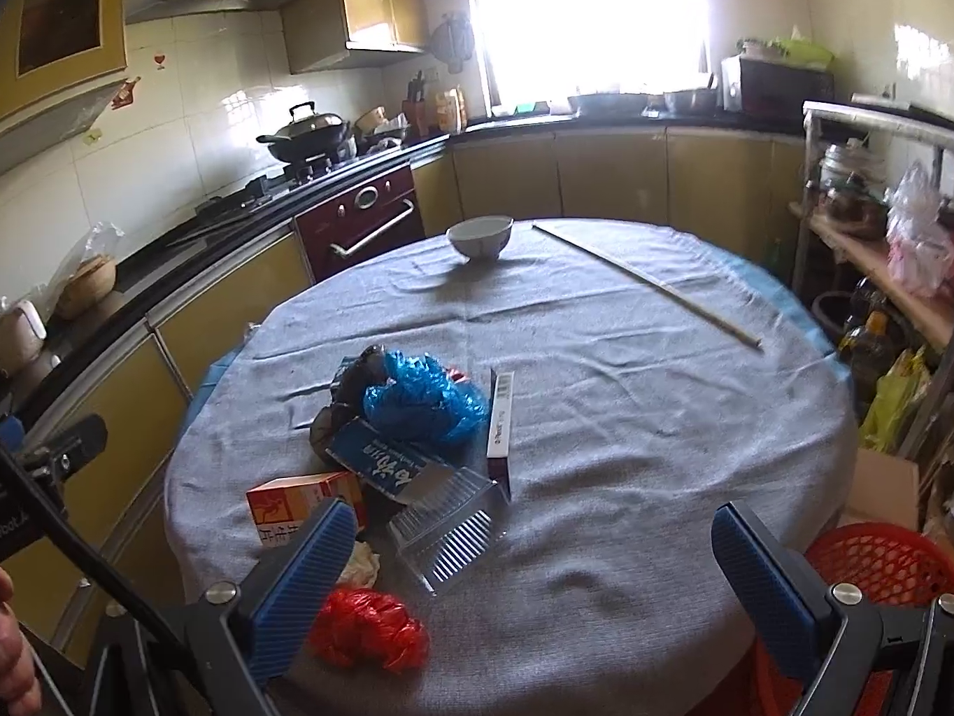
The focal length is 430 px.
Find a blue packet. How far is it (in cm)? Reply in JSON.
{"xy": [389, 462], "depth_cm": 29.9}
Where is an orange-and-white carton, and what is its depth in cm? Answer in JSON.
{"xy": [298, 501], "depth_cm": 26.8}
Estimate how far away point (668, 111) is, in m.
1.595
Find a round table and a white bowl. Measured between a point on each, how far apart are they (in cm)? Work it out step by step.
Round table: at (662, 442), depth ≈ 34.8 cm
White bowl: at (481, 236), depth ≈ 67.8 cm
Difference in the image plane ≈ 34.3 cm
Depth difference = 67.8 - 34.8 = 33.0 cm
Distance = √(difference in the image plane² + depth difference²) = √(34.3² + 33.0²) = 47.6 cm
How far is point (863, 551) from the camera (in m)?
0.288
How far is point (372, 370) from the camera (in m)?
0.352
